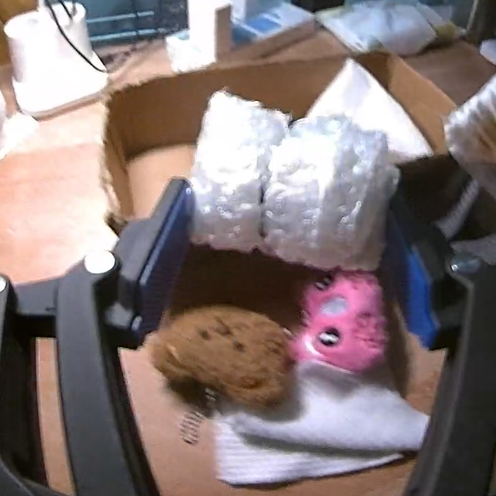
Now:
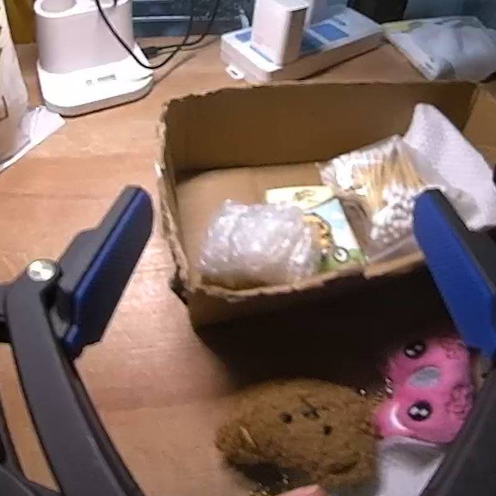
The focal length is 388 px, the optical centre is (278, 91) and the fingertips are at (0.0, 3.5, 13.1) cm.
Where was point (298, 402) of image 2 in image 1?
[214, 322]
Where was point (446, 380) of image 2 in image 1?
[352, 308]
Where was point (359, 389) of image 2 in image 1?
[270, 315]
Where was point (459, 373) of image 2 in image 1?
[364, 302]
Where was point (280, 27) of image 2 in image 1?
[211, 25]
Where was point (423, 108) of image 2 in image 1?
[342, 79]
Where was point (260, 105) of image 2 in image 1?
[189, 89]
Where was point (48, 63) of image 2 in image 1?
[20, 75]
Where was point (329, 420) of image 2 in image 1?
[241, 338]
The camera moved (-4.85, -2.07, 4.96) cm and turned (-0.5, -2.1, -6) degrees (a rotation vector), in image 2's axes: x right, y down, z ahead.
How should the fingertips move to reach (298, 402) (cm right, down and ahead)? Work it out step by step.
Match in image 1: (214, 322)
Lens distortion: too large to triangulate
Depth ~ 13.1 cm
Right of the camera ~ 0.9 cm
Down from the camera ~ 13.9 cm
From the fingertips = (right, down, depth) - fingertips = (0.9, 13.9, 13.1) - (0.0, 3.5, 13.1) = (0.9, 10.4, 0.0) cm
Would the fingertips close on that exact spot? no
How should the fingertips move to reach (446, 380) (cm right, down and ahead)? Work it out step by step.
Match in image 1: (352, 308)
Lens distortion: too large to triangulate
Depth ~ 13.9 cm
Right of the camera ~ 8.4 cm
Down from the camera ~ 14.4 cm
From the fingertips = (right, down, depth) - fingertips = (8.4, 14.4, 13.9) - (0.0, 3.5, 13.1) = (8.4, 10.9, 0.8) cm
Would the fingertips close on that exact spot? no
